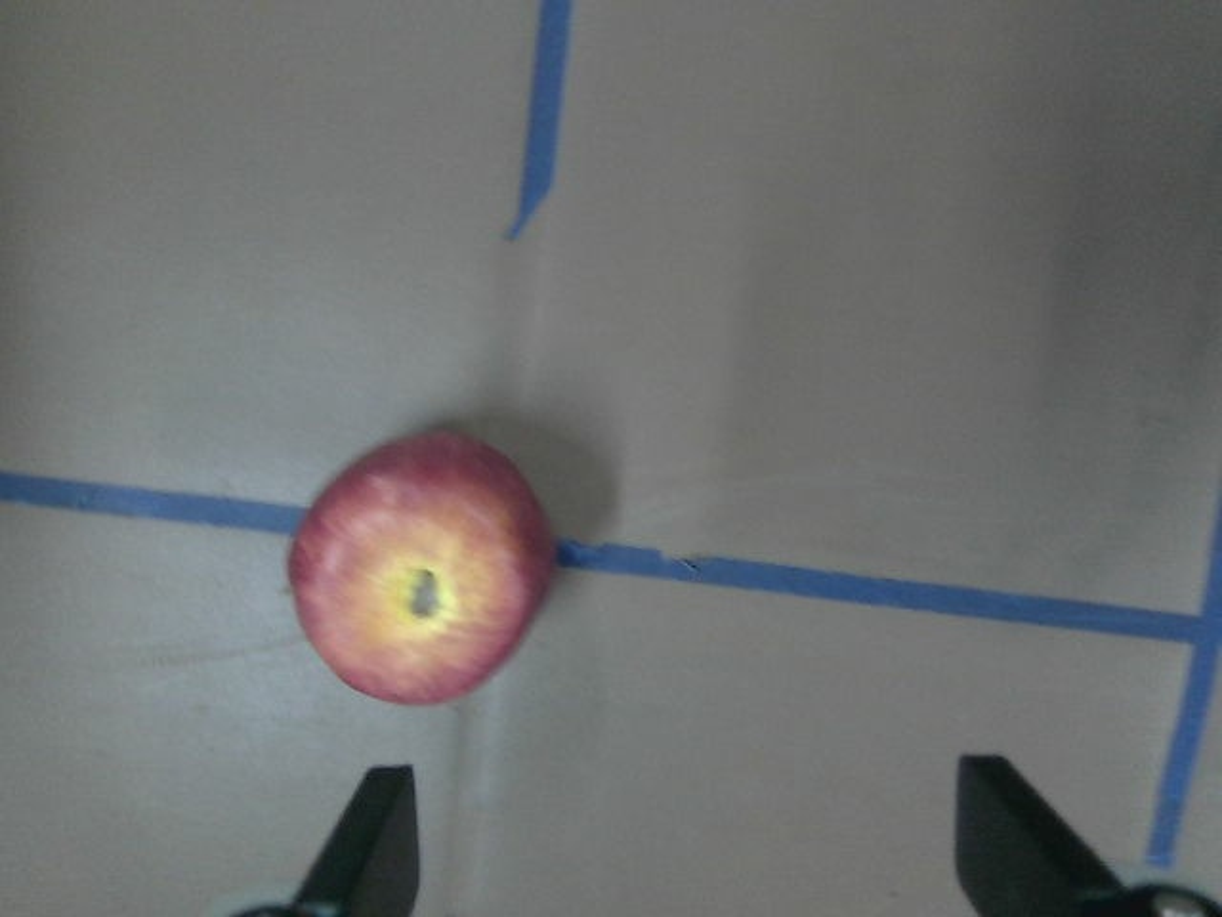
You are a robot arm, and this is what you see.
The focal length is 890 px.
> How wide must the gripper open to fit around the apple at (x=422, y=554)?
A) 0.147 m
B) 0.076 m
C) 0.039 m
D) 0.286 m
B
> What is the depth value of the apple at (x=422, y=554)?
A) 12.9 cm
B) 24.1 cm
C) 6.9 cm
B
